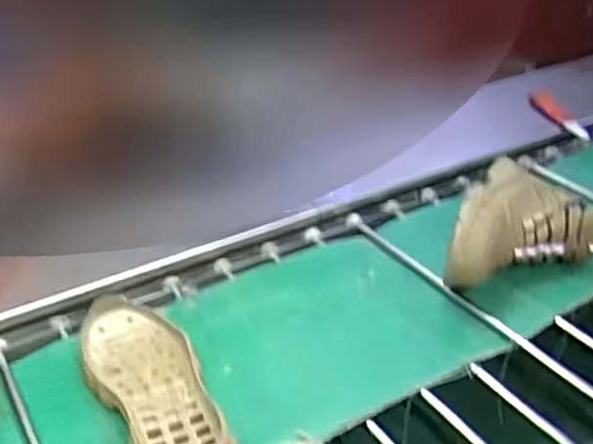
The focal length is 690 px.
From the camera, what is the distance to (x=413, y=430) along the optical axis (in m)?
0.99

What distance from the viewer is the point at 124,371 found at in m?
0.70

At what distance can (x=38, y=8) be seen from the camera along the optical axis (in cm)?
96.1

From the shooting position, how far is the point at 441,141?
1292 millimetres

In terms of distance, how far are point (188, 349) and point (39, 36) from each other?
52.1cm

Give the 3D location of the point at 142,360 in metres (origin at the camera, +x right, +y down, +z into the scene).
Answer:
(-0.159, 0.144, 0.708)

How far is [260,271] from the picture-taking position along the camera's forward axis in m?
0.87

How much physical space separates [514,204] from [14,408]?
1.963ft

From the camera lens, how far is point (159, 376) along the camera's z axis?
690 millimetres

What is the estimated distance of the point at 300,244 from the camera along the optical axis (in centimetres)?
92.4

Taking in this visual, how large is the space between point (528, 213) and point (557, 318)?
0.13 m

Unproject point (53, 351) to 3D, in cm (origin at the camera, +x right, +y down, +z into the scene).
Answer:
(-26.6, 14.3, 75.7)

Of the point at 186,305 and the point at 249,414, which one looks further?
the point at 186,305

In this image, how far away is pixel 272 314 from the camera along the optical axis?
2.604 ft

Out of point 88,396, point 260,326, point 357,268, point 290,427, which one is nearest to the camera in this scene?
point 290,427

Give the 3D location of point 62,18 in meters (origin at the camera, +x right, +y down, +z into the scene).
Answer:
(-0.322, -0.280, 0.980)

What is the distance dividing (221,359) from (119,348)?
0.352 feet

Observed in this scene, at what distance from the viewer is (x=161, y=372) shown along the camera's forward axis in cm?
69.4

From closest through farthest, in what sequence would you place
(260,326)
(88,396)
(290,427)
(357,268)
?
(290,427)
(88,396)
(260,326)
(357,268)

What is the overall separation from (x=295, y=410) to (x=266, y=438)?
0.142 feet

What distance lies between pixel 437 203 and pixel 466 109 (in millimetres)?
426

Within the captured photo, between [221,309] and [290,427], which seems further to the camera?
[221,309]

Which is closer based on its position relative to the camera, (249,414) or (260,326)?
(249,414)
